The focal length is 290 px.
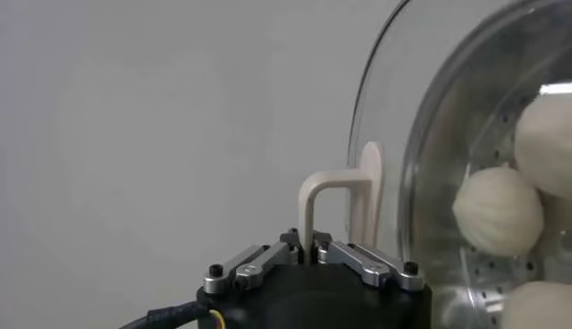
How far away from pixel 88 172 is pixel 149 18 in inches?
11.76

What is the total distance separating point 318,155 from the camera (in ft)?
1.664

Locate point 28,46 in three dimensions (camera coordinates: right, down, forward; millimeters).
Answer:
(-454, -209, 507)

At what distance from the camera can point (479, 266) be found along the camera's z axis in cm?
30.2

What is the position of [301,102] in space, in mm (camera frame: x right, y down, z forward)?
(21, -108, 491)

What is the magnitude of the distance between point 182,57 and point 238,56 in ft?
0.317

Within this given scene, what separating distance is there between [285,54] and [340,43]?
0.089 meters

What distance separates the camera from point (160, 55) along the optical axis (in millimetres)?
498

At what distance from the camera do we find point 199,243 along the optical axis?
1.800ft

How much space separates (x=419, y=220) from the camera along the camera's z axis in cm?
33.3

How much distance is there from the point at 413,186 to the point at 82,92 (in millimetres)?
561

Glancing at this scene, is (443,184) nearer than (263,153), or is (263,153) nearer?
(443,184)

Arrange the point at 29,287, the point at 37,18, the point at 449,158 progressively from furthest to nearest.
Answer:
the point at 29,287 > the point at 37,18 > the point at 449,158

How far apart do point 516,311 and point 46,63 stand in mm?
718

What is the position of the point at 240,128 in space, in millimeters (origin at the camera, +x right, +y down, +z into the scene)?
(-83, -67, 507)

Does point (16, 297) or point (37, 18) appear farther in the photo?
point (16, 297)

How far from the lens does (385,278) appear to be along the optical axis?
15.4 centimetres

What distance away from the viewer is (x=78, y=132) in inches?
20.76

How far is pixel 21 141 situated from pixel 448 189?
27.77 inches

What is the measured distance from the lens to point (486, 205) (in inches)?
9.59

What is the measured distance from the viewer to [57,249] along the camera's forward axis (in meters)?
0.566

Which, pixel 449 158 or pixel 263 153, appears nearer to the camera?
pixel 449 158

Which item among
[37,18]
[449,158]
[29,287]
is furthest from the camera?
[29,287]
